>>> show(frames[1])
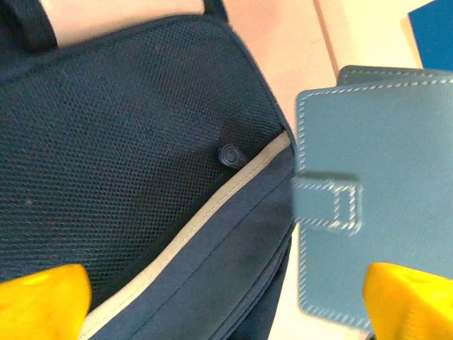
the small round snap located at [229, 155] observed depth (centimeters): 18.1
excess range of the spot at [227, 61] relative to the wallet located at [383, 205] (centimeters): 6.8
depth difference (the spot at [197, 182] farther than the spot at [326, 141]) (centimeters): 3.2
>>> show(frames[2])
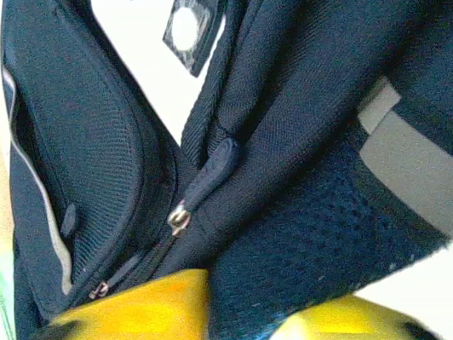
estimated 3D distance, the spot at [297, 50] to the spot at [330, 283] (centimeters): 6.7
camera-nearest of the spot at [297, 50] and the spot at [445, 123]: spot at [445, 123]
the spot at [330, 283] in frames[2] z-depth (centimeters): 7.7
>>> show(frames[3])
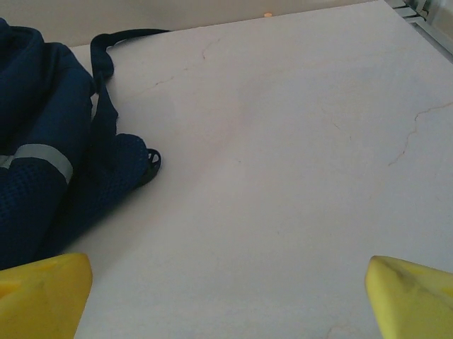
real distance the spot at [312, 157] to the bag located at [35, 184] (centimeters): 18.8
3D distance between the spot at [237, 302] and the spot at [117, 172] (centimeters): 12.2
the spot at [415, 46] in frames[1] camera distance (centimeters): 56.9
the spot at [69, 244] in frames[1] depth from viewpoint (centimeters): 12.6
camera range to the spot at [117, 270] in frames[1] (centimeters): 13.8
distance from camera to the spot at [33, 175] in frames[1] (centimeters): 12.0
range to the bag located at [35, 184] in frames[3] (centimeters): 16.0
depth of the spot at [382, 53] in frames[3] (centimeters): 29.5
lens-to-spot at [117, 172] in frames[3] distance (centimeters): 20.3
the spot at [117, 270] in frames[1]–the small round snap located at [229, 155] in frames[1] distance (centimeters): 8.6
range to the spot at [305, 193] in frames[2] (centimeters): 8.9
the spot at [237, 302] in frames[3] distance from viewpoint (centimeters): 15.7
